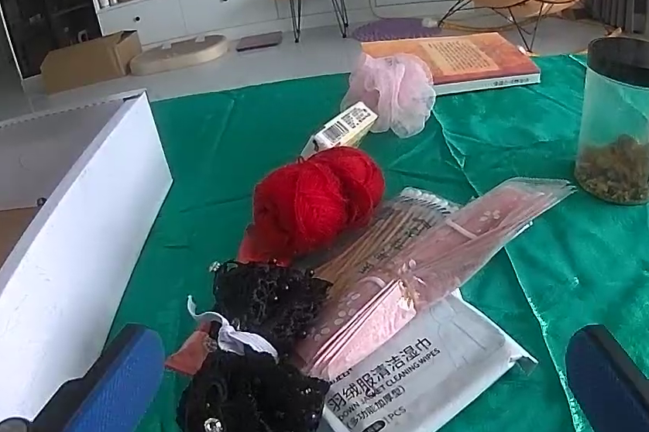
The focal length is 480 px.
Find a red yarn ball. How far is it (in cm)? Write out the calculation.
Pixel: (317, 193)
Edges: (296, 161), (334, 238)
Apparent size = √((334 - 296)² + (238 - 161)²) = 86 px
Real size ≈ 5.8 cm
Depth = focal length · real size / apparent size = 480 · 5.8 / 86 = 32.4 cm
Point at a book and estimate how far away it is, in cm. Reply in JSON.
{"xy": [457, 58], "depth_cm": 58.5}
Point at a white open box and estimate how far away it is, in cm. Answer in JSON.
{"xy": [46, 279], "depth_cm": 23.1}
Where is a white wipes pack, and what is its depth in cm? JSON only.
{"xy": [426, 387], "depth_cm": 22.6}
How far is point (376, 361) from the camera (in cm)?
24.4
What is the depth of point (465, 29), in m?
2.290
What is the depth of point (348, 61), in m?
2.223
